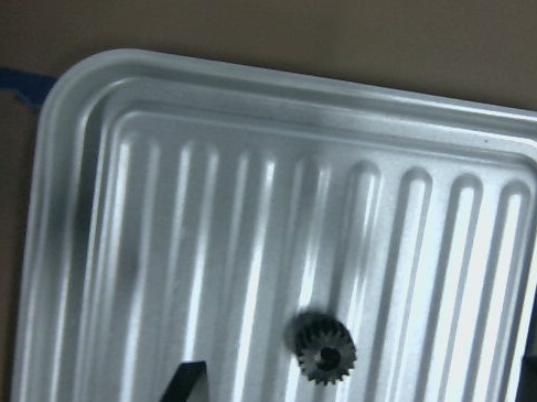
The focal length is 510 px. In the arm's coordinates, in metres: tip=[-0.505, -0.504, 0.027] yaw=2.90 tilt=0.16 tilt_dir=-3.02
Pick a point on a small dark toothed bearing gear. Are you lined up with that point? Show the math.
Small dark toothed bearing gear: at (323, 347)
Going straight down, the gripper lands at: (345, 342)
Error right in the picture: about -0.008 m
Error up in the picture: about -0.002 m
Picture right, in the arm's axes = (cos(yaw), sin(yaw)) = (cos(2.90), sin(2.90)) = (-0.971, 0.239)
Picture up, in the arm's axes = (-sin(yaw), cos(yaw)) = (-0.239, -0.971)
Move = error right * picture right + error up * picture up = -0.008 * (-0.971, 0.239) + (-0.002) * (-0.239, -0.971) = (0.008, 0.000) m
Goal = tip + move = (-0.505, -0.504) + (0.008, 0.000) = (-0.497, -0.504) m
Length of the move = sqrt(0.008^2 + 0.000^2) = 0.008 m
Lined up (within 0.02 m)? 0.008 < 0.02, so yes
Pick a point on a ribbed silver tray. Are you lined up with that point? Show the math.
Ribbed silver tray: at (332, 99)
Going straight down, the gripper lands at: (345, 342)
Error right in the picture: about -0.002 m
Error up in the picture: about 0.087 m
Picture right, in the arm's axes = (cos(yaw), sin(yaw)) = (cos(2.90), sin(2.90)) = (-0.971, 0.239)
Picture up, in the arm's axes = (-sin(yaw), cos(yaw)) = (-0.239, -0.971)
Move = error right * picture right + error up * picture up = -0.002 * (-0.971, 0.239) + 0.087 * (-0.239, -0.971) = (-0.019, -0.085) m
Goal = tip + move = (-0.505, -0.504) + (-0.019, -0.085) = (-0.524, -0.589) m
Length of the move = sqrt((-0.019)^2 + (-0.085)^2) = 0.087 m
Lined up (within 0.02 m)? 0.087 >= 0.02, so no
